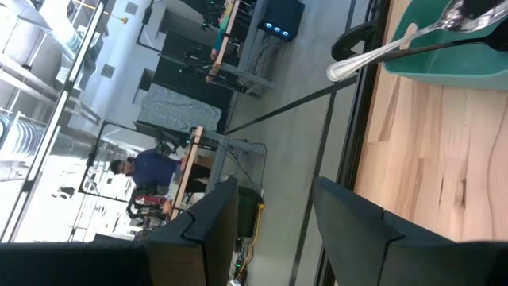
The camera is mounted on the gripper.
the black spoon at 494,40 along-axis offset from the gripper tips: 6.4in
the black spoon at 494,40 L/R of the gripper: right
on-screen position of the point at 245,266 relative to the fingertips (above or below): below
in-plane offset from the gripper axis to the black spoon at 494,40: right 8.4in / up 2.6in
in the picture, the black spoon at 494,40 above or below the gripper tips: above
